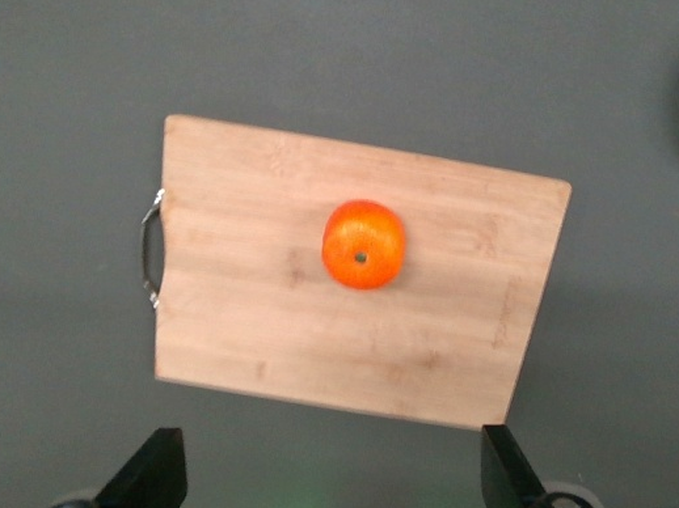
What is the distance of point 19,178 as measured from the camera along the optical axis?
0.447 meters

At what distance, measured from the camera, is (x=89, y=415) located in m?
0.508

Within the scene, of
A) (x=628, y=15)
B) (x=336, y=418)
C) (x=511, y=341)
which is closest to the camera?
(x=628, y=15)

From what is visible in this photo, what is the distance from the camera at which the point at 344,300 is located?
0.444m

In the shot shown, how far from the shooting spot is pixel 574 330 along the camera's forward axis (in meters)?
0.449

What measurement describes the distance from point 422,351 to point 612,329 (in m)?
0.175

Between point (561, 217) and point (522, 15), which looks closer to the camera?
point (522, 15)

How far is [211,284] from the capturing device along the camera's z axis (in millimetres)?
450

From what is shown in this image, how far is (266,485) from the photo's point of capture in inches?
20.37

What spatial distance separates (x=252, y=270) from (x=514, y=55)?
0.904 ft

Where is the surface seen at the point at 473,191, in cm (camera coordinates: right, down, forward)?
(10.9, -5.0, 40.9)

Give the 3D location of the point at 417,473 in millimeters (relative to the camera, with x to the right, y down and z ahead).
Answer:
(79, 222, 502)

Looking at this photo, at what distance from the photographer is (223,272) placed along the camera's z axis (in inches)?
17.55

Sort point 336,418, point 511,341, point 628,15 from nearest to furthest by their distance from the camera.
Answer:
1. point 628,15
2. point 511,341
3. point 336,418

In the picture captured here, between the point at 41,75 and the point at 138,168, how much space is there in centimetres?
10.1

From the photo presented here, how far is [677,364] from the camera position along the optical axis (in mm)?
451

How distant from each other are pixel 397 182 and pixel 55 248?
307 mm

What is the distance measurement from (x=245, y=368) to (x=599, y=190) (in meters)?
0.348

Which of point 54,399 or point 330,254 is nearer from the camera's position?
point 330,254

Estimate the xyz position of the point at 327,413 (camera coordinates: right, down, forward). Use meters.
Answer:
(-0.012, 0.154, 0.489)

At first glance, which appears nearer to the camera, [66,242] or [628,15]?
[628,15]

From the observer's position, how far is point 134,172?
43.8cm

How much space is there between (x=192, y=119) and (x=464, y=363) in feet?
1.022
